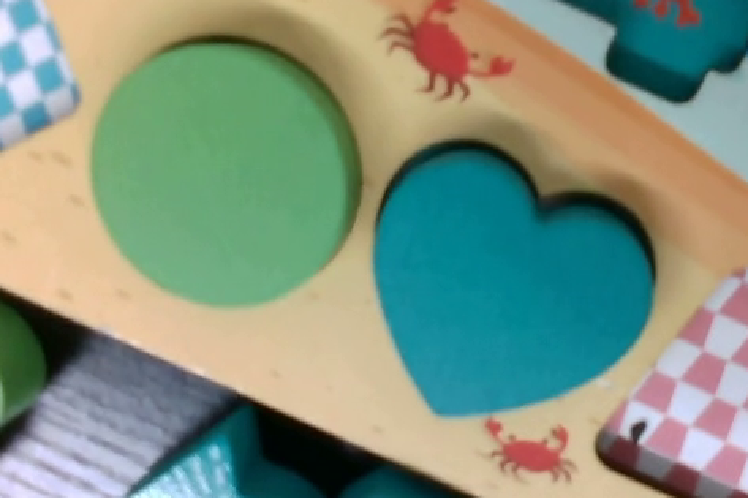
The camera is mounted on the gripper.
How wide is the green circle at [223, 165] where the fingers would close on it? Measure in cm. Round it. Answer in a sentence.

The width across the green circle at [223, 165] works out to 3 centimeters.

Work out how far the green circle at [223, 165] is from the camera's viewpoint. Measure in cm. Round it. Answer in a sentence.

The distance between the camera and the green circle at [223, 165] comes out to 12 centimeters.

